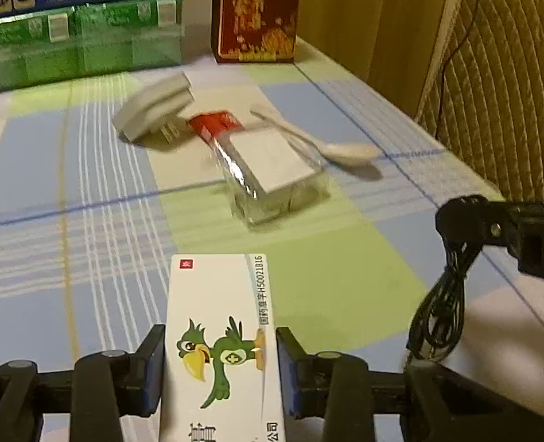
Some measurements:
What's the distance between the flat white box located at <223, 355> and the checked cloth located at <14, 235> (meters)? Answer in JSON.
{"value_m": 0.221}

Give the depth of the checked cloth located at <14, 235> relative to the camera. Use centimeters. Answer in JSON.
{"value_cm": 27.0}

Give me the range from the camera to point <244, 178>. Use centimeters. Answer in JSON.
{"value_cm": 30.1}

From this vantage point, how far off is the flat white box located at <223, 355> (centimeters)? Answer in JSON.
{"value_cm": 13.4}

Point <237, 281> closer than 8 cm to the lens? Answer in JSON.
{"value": false}

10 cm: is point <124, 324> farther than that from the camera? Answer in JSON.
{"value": true}

